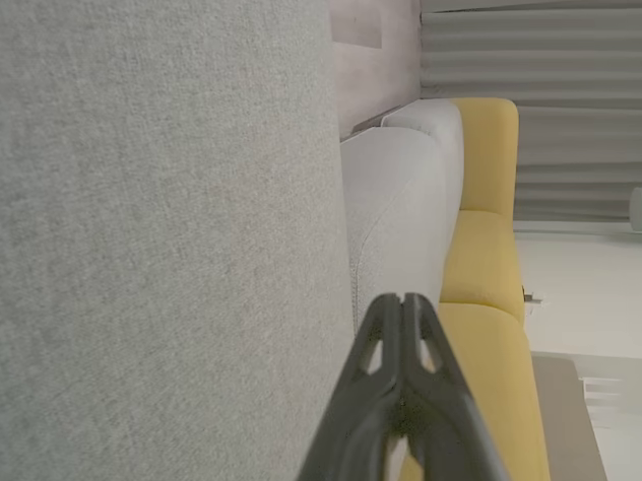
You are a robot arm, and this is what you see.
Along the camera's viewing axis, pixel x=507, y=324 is 1576 millimeters out.
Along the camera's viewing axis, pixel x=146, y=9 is 185 millimeters out.
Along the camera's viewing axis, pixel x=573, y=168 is 3420 millimeters out.
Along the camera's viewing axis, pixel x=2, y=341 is 133 millimeters out.
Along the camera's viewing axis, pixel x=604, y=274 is 2587 millimeters out.
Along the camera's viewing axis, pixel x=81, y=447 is 154 millimeters out.
